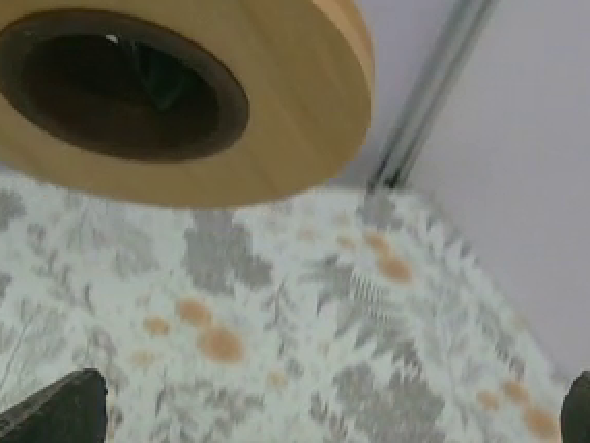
The point at column 311, row 290 lies at roughly 76 cm from the camera.
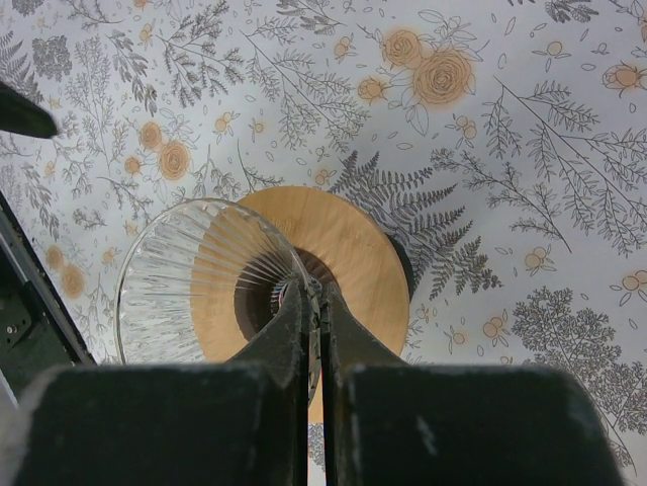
The point at column 313, row 225 lies at roughly 19 cm from the camera.
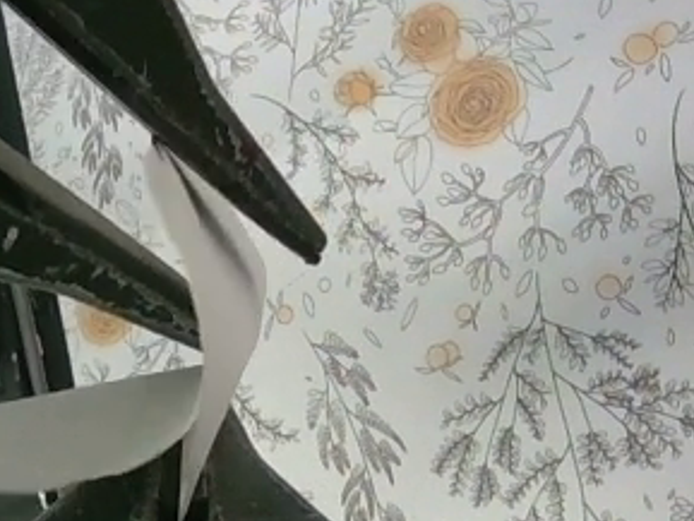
The point at column 308, row 39 lies at roughly 45 cm from the camera.
